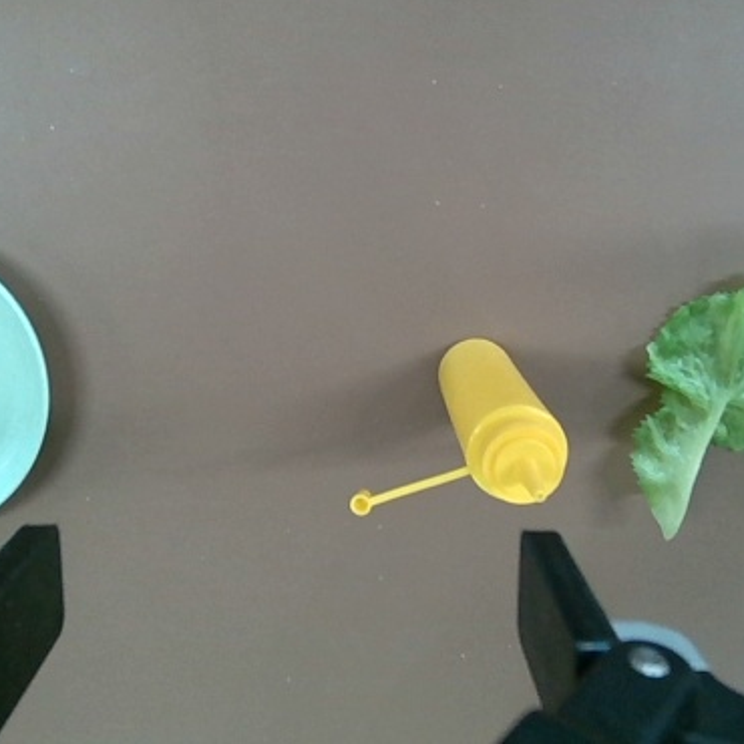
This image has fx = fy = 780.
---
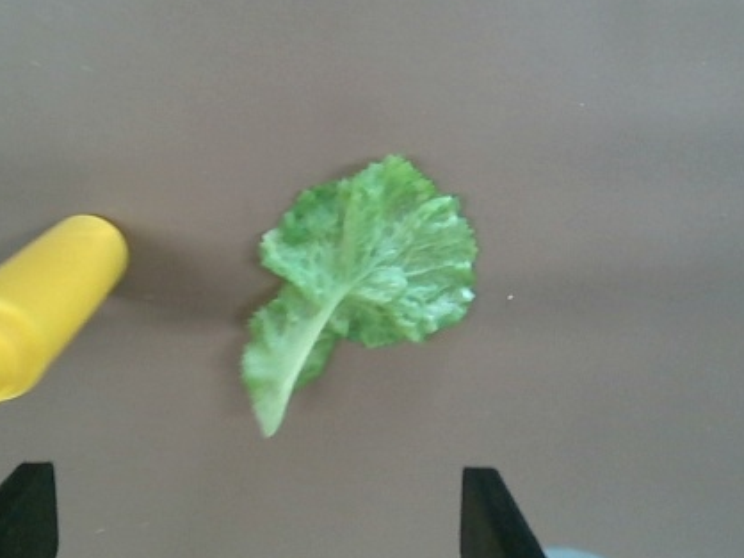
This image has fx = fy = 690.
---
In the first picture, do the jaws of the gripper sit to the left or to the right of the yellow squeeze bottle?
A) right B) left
B
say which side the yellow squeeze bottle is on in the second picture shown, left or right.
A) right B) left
B
